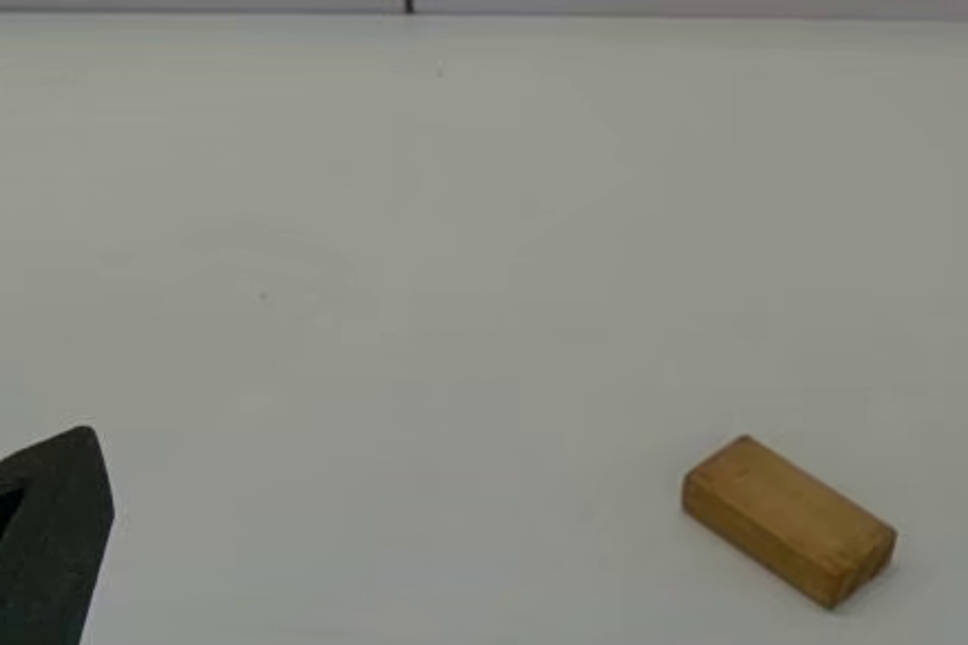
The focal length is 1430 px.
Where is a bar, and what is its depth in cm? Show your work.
Location: (790, 522)
Edges: (699, 462), (874, 579)
Size in the image = √((874 - 699)² + (579 - 462)²) = 211 px
Actual size ≈ 6.1 cm
Depth = focal length · actual size / size in the image = 1430 · 6.1 / 211 = 41.3 cm
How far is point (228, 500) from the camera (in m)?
0.424
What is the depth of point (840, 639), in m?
0.380
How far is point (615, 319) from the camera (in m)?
0.493
